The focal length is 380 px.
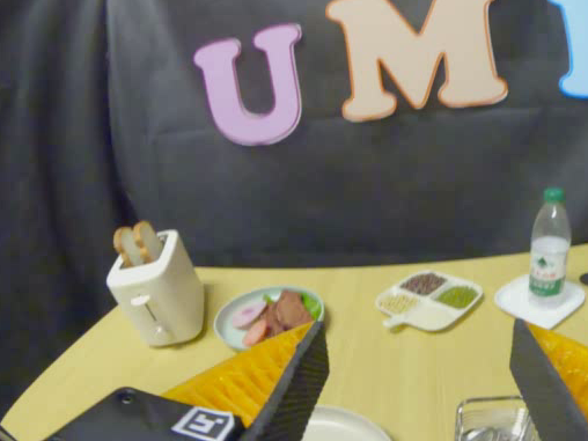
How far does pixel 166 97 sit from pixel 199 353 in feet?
2.290

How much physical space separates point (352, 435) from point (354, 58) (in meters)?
0.748

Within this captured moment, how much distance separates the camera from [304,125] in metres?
0.807

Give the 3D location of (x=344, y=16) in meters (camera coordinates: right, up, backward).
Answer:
(0.072, 0.474, -0.672)

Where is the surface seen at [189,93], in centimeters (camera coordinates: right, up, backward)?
(-28.5, 34.6, -88.9)

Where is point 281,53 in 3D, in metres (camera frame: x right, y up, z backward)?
(-0.050, 0.405, -0.757)

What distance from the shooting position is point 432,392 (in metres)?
0.438

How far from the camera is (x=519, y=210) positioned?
703 millimetres

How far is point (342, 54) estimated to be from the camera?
2.328 feet

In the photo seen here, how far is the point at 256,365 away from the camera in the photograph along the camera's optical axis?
0.117 metres

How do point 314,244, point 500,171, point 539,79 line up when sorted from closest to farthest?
1. point 539,79
2. point 500,171
3. point 314,244

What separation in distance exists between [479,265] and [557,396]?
690 mm

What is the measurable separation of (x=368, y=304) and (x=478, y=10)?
688 millimetres

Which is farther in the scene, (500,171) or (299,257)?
(299,257)

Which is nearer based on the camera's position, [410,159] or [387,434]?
[387,434]

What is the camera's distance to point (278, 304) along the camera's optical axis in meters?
0.701

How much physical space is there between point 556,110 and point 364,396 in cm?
68.8

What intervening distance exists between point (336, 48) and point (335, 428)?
0.764m

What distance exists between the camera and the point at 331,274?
2.719 feet

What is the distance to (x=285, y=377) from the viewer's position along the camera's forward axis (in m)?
0.108

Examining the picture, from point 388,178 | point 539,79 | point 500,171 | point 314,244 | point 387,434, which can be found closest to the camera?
point 387,434

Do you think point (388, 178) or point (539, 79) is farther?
point (388, 178)

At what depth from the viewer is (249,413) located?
0.091 m
